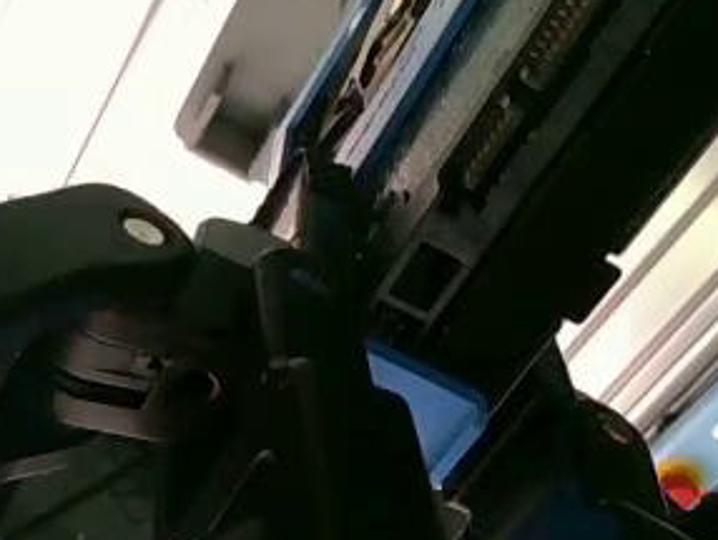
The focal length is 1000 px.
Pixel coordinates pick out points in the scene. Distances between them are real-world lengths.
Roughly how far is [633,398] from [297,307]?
21.19 inches

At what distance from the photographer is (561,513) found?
11.3 centimetres

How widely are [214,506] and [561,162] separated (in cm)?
5.5

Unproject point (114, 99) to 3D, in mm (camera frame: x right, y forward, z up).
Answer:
(-128, 526, 89)

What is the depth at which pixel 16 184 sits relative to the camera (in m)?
0.550

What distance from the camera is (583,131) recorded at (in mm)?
115

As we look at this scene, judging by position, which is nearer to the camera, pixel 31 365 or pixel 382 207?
pixel 31 365

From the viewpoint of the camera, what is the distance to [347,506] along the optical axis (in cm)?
8.1

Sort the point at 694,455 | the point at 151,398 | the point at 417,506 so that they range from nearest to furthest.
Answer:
the point at 417,506
the point at 151,398
the point at 694,455

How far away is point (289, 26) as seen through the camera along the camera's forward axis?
1.627ft

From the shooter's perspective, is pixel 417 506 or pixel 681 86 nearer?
pixel 417 506

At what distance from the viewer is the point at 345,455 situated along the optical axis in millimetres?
86

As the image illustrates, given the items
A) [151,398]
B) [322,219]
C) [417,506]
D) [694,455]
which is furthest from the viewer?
[694,455]

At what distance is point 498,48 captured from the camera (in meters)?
0.124

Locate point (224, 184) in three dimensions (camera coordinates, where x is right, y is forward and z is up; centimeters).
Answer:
(-7.3, 54.8, 4.6)

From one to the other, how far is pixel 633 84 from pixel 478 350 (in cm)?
3.8

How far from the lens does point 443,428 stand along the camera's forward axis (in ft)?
0.412

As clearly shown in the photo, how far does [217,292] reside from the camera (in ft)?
0.372

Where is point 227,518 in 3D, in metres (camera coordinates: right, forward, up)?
(-0.013, 0.095, -0.024)

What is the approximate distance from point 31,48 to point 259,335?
44.9cm

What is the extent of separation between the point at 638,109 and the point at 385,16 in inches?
3.38
